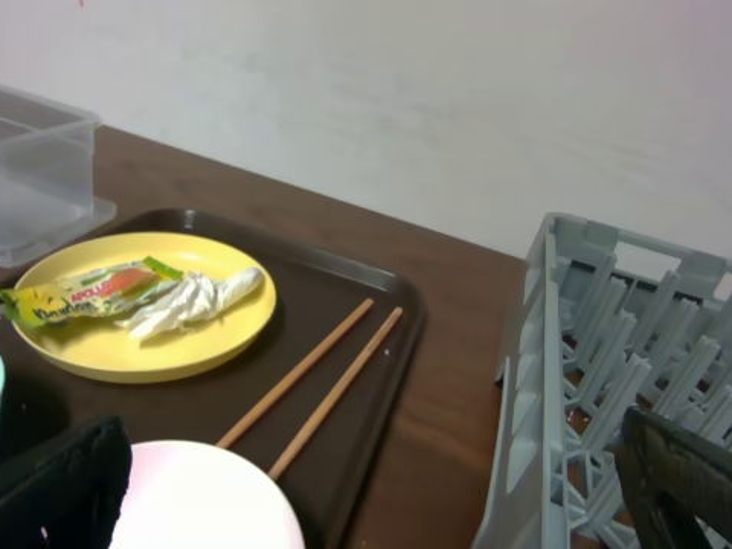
How far is pixel (532, 371) located from pixel (299, 514) in inches? 5.9in.
For the log: distance between pixel (697, 507) and pixel (258, 386) in inches? 11.5in.
pixel (542, 439) or pixel (145, 141) nearer to camera Pixel (542, 439).
How much distance separates the camera from pixel (426, 302) in inches? 18.6in.
Measure pixel (145, 141) to pixel (426, 302), straight line. Answer in inches. 19.7in.
